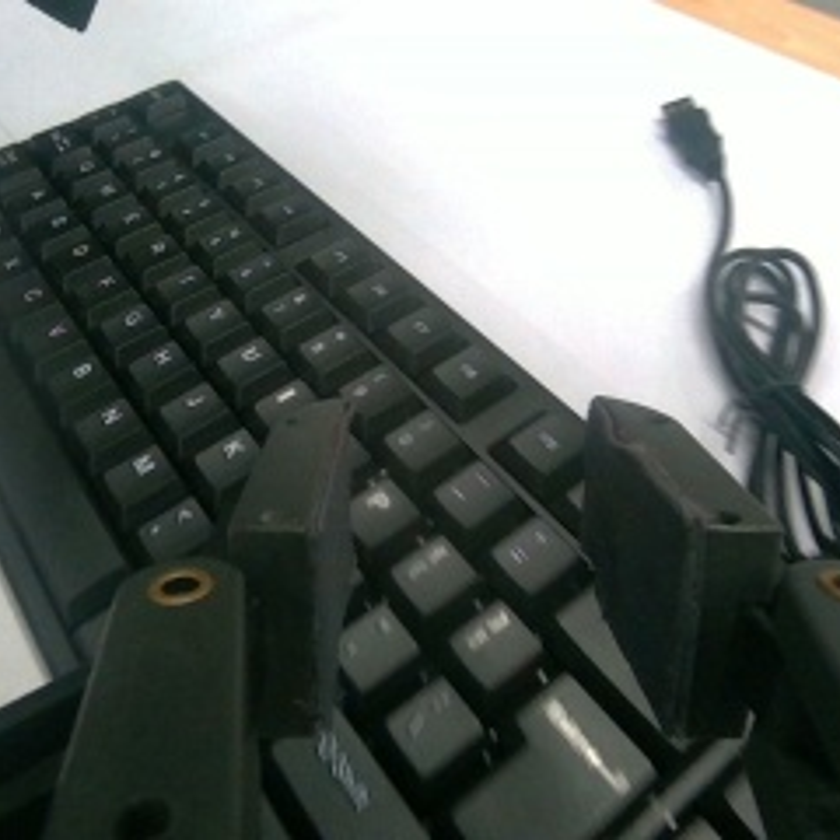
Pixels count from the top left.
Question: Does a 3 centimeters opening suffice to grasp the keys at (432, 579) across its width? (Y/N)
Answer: Y

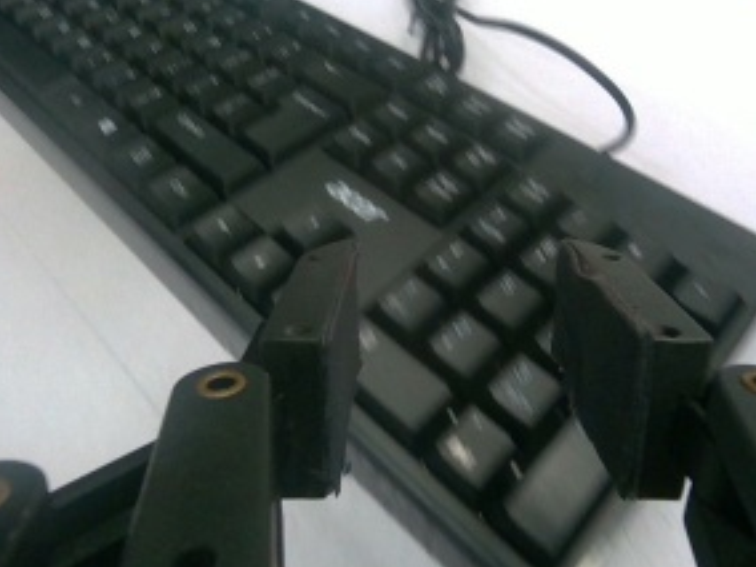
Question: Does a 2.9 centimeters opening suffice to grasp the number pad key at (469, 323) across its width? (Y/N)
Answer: Y

